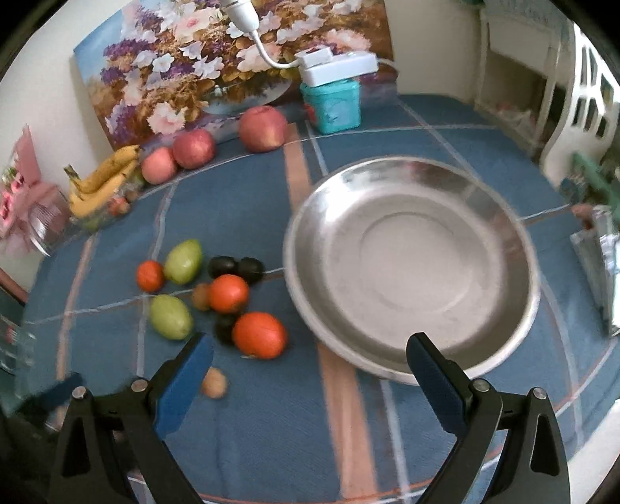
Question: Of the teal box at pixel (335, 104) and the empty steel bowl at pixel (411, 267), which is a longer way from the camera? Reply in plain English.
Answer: The teal box is more distant.

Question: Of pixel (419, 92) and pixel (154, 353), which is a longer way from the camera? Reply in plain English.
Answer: Pixel (419, 92) is more distant.

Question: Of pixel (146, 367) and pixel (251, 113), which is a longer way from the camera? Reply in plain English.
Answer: Pixel (251, 113) is more distant.

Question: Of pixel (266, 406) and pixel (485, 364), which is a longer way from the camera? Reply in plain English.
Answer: Pixel (266, 406) is more distant.

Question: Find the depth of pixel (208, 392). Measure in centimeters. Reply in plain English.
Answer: Maybe 16.0 centimeters.

